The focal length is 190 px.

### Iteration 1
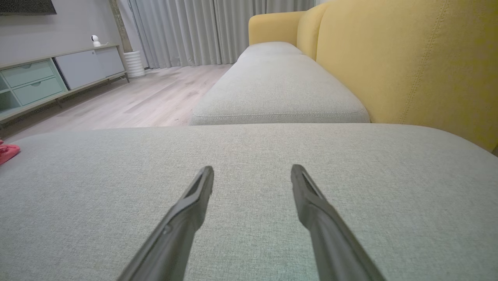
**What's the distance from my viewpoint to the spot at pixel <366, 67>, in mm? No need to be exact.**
The camera is 602 millimetres from the spot at pixel <366, 67>.

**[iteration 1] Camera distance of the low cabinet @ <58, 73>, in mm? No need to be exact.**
The camera is 1731 millimetres from the low cabinet @ <58, 73>.

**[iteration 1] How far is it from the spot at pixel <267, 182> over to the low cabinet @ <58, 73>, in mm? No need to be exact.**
Straight line: 2504 millimetres.


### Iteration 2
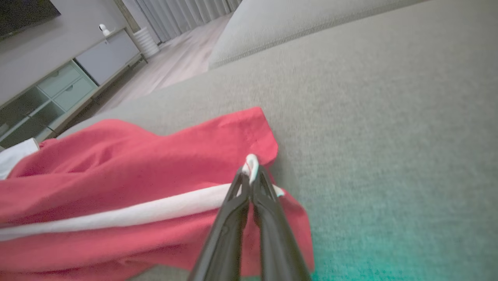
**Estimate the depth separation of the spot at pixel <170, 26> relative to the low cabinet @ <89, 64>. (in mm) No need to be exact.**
The gap is 1381 millimetres.

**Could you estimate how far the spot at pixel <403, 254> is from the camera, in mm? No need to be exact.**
About 79 millimetres.

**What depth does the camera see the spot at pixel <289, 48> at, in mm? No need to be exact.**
255 millimetres or so.

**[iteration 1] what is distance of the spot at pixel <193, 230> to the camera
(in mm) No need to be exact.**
That's 81 millimetres.

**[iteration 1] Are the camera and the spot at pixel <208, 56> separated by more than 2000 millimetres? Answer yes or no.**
Yes


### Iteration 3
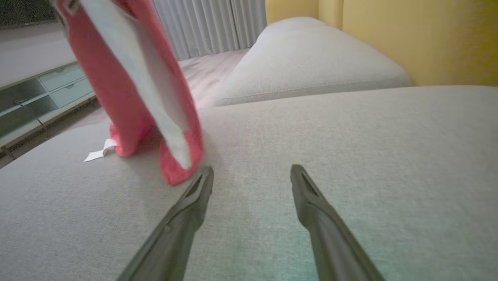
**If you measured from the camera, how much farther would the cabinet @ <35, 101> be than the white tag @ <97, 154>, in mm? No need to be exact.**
Depth difference is 1190 millimetres.

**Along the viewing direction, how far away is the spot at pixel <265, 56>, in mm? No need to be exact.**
Somewhere near 744 millimetres.

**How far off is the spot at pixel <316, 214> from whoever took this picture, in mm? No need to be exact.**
Somewhere near 77 millimetres.

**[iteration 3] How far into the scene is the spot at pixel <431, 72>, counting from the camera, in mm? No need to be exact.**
Looks like 433 millimetres.

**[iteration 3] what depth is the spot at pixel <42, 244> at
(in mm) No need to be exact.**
Roughly 187 millimetres.

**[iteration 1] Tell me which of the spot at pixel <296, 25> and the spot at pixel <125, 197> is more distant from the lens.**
The spot at pixel <296, 25> is deeper.

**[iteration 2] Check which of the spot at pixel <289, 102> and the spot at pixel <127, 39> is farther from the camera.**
The spot at pixel <127, 39> is farther.

